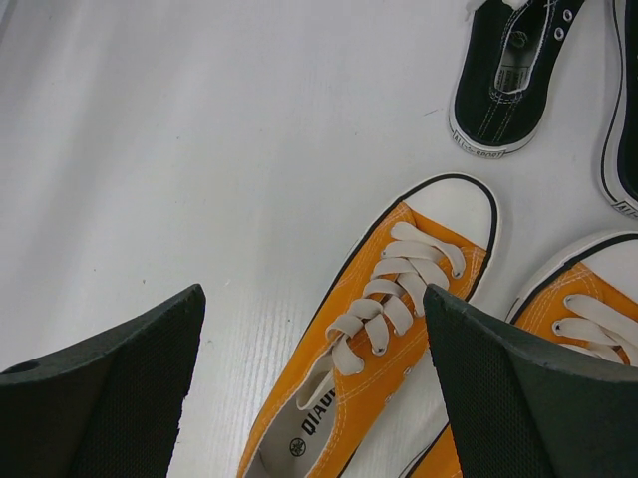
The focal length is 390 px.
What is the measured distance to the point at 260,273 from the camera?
1.030 feet

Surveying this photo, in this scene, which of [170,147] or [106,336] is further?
[170,147]

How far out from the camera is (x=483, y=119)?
25.4 centimetres

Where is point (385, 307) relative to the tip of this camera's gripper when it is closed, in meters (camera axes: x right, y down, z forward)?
(0.041, 0.018, 0.076)

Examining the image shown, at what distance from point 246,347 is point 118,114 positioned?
0.273m

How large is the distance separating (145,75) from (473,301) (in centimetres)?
37.8

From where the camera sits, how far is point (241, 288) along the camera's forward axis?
0.314 m

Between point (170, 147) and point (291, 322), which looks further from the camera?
point (170, 147)

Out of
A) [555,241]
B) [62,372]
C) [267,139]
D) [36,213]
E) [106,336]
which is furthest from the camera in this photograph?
[36,213]

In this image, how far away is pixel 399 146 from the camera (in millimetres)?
315

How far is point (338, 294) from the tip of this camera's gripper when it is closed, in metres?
0.113

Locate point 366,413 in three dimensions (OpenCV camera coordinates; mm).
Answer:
(28, 100, 223)

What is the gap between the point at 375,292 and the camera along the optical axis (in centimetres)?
23.2

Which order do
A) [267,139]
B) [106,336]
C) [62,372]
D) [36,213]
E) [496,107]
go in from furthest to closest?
1. [36,213]
2. [267,139]
3. [496,107]
4. [106,336]
5. [62,372]

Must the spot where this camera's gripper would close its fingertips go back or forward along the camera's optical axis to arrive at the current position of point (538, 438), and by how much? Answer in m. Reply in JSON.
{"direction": "back", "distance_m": 0.077}

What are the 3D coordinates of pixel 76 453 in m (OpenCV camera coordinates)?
(-0.044, 0.039, 0.071)

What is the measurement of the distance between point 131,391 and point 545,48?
1.010 feet

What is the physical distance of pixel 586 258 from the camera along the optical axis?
0.744 ft

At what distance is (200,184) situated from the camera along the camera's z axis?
348 millimetres

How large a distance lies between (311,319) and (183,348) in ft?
0.577

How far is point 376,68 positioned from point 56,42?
0.373 meters

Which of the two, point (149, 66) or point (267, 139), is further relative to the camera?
point (149, 66)

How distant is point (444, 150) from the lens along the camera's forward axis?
30.5 cm

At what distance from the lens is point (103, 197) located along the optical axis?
37.0 centimetres

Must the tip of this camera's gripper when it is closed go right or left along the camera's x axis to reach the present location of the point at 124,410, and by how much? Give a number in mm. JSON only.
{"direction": "left", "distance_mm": 42}

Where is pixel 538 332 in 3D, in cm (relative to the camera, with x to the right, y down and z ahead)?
(12.7, 5.3, 22.1)

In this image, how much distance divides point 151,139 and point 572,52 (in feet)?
1.215
